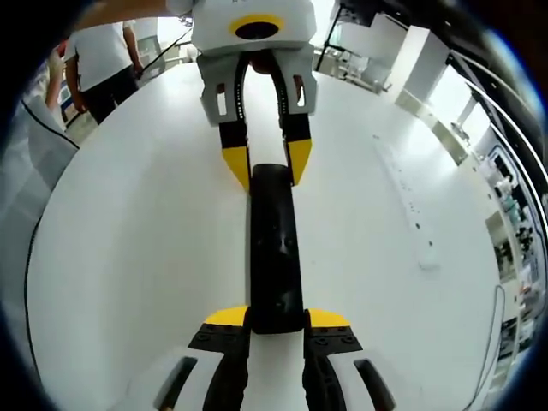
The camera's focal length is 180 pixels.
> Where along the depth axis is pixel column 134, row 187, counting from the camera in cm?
15.4 centimeters
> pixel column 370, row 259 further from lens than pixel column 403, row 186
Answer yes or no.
no
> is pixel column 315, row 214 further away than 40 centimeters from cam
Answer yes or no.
no
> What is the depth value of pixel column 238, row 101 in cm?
11.5 centimeters
